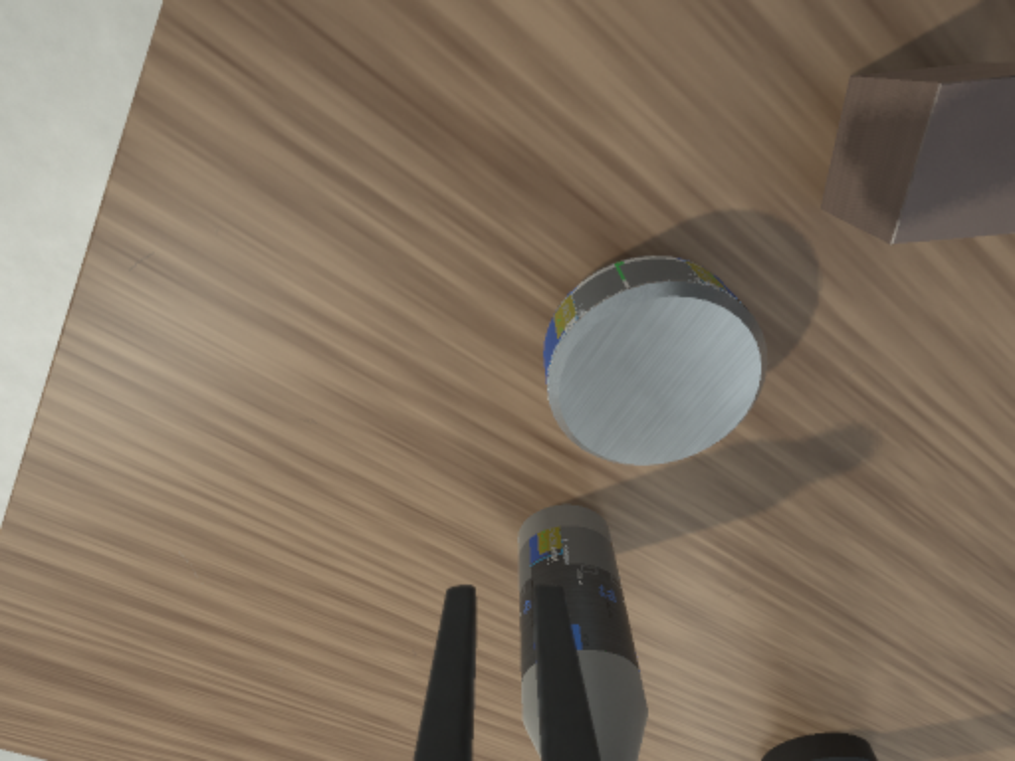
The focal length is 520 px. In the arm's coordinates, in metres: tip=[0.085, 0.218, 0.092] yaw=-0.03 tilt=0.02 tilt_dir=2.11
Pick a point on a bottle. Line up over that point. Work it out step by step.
Bottle: at (597, 621)
Going straight down, the gripper lands at: (505, 319)
Offset right in the picture ≈ 0.039 m
Offset up in the picture ≈ -0.112 m
Picture right, in the arm's axes = (cos(yaw), sin(yaw)) = (cos(-0.03), sin(-0.03)) = (1.000, -0.030)
Picture up, in the arm's axes = (-sin(yaw), cos(yaw)) = (0.030, 1.000)
Move = offset right * picture right + offset up * picture up = 0.039 * (1.000, -0.030) + (-0.112) * (0.030, 1.000) = (0.036, -0.113) m
Goal = tip + move = (0.085, 0.218) + (0.036, -0.113) = (0.121, 0.105) m
Distance to move = sqrt(0.036^2 + (-0.113)^2) = 0.119 m
Lined up to begin with (within 0.02 m)? 0.119 >= 0.02, so no
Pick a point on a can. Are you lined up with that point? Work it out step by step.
Can: at (653, 361)
Going straight down, the gripper lands at: (505, 319)
Offset right in the picture ≈ 0.055 m
Offset up in the picture ≈ 0.000 m
Picture right, in the arm's axes = (cos(yaw), sin(yaw)) = (cos(-0.03), sin(-0.03)) = (1.000, -0.030)
Picture up, in the arm's axes = (-sin(yaw), cos(yaw)) = (0.030, 1.000)
Move = offset right * picture right + offset up * picture up = 0.055 * (1.000, -0.030) + 0.000 * (0.030, 1.000) = (0.055, -0.002) m
Goal = tip + move = (0.085, 0.218) + (0.055, -0.002) = (0.140, 0.216) m
Distance to move = sqrt(0.055^2 + (-0.002)^2) = 0.055 m
Lined up (within 0.02 m)? 0.055 >= 0.02, so no
